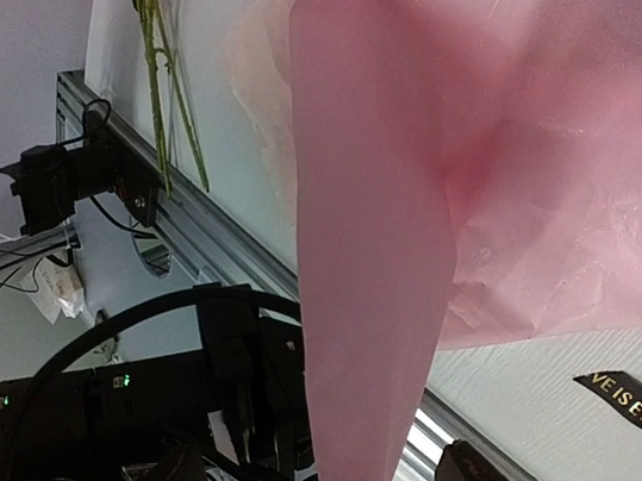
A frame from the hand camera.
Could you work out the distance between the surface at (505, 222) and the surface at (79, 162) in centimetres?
43.7 cm.
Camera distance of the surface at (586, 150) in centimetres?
18.0 cm.
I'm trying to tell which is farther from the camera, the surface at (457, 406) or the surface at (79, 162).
The surface at (79, 162).
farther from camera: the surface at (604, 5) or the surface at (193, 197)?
The surface at (193, 197).
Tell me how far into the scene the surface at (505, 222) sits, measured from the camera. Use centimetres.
22.3 cm.
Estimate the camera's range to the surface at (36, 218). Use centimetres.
36.1 cm.
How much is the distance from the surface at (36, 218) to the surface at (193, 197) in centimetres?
17.6 cm.
